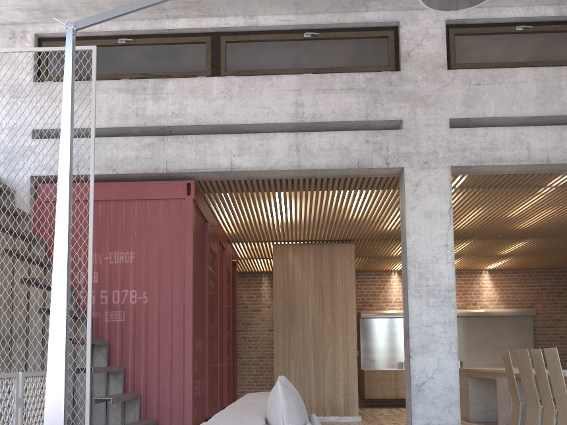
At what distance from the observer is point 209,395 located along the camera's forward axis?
754cm

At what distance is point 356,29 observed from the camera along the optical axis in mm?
7285

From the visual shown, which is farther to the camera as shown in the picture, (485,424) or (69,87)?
(485,424)

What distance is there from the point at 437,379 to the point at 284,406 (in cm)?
407

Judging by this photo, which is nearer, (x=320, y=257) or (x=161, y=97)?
(x=161, y=97)

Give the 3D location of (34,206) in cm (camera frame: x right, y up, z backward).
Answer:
(-293, 7, -685)

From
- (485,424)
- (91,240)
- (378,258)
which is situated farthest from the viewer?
(378,258)

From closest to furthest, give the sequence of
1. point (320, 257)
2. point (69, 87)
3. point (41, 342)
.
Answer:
1. point (69, 87)
2. point (41, 342)
3. point (320, 257)

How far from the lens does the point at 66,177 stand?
2778 millimetres

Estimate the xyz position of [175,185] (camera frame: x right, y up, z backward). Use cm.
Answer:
(-127, 31, -688)

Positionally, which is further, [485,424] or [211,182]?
[485,424]

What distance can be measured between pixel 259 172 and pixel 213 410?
3.34m

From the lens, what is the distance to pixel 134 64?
7.27 metres

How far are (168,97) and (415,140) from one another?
290cm

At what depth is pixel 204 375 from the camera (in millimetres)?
7301

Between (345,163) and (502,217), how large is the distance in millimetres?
3627

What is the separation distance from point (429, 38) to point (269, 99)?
6.49ft

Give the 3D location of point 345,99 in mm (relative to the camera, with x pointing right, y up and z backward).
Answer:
(707, 1273, -6971)

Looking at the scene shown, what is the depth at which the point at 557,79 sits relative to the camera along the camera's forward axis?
6960 mm

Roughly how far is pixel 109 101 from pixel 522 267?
10707 millimetres

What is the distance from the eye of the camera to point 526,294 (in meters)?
14.1

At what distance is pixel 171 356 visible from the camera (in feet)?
21.0

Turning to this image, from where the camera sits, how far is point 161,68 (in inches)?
285
